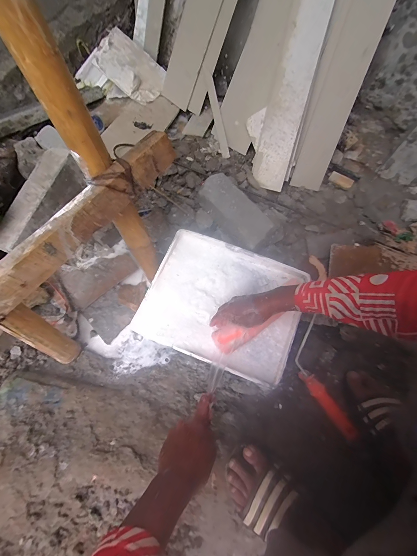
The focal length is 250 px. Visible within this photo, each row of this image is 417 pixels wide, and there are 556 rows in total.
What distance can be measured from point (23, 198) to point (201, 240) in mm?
473

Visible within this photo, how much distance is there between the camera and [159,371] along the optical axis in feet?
2.002

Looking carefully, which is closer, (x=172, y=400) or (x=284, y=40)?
(x=172, y=400)

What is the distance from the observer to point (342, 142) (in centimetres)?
92.0

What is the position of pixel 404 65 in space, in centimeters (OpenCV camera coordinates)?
(57.6, -62.6, 73.4)

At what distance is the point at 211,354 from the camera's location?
0.567 m

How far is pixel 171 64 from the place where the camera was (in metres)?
0.883

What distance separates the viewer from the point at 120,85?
2.935 ft

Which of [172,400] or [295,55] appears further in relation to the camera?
[295,55]

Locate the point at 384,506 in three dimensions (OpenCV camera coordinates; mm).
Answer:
(317, 411, 449)

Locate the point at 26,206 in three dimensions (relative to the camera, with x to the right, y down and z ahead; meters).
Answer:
(-0.467, -0.184, 0.640)

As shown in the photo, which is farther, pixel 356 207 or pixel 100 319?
pixel 356 207

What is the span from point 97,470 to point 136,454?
73mm

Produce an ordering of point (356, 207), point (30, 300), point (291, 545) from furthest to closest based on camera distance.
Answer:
point (356, 207) > point (30, 300) > point (291, 545)

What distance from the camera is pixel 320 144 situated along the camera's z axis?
0.866 metres

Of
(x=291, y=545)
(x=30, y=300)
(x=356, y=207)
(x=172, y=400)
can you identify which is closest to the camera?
(x=291, y=545)

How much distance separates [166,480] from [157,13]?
4.660 feet

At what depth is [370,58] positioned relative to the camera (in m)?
0.753

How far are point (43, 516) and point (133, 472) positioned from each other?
17.9cm

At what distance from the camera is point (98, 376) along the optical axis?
59.4cm

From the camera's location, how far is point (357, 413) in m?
0.541

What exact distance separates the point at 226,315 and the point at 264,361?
146 mm

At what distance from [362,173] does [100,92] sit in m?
1.050
